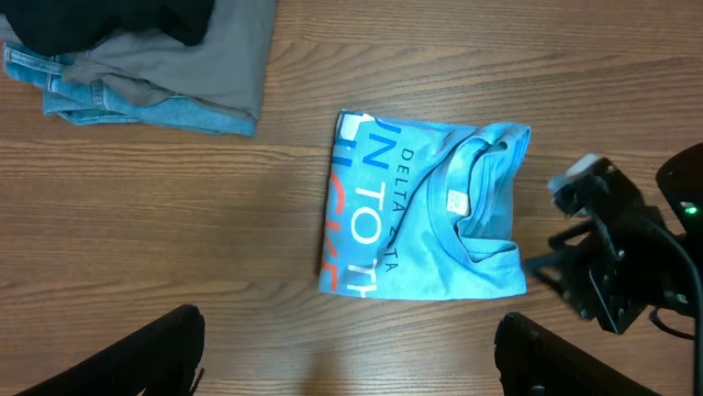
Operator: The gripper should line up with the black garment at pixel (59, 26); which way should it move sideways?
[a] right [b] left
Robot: [b] left
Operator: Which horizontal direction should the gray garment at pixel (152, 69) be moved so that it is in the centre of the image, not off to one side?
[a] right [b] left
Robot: [a] right
